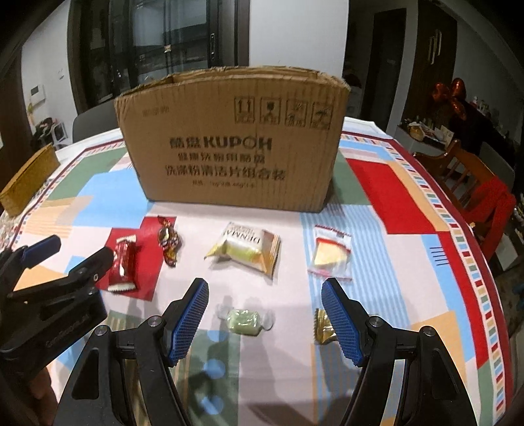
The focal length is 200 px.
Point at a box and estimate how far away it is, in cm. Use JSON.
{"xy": [246, 136], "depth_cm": 16.8}
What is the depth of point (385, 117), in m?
2.098
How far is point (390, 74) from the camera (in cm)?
172.5
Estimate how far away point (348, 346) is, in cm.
7.2
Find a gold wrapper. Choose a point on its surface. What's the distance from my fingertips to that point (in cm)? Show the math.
Where the fingertips would meet: at (266, 281), depth ≈ 12.9 cm
Gold wrapper: at (253, 247), depth ≈ 16.9 cm
Ahead = object depth − fingertip depth = 16.9 − 12.9 = 4.0 cm
Right of the fingertips ≈ -1.0 cm
Down from the fingertips ≈ -1.8 cm
Distance = √(ahead² + right² + down²) = √(4.0² + (-1.0)² + (-1.8)²) = 4.5 cm
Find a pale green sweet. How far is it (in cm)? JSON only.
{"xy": [242, 321], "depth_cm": 14.3}
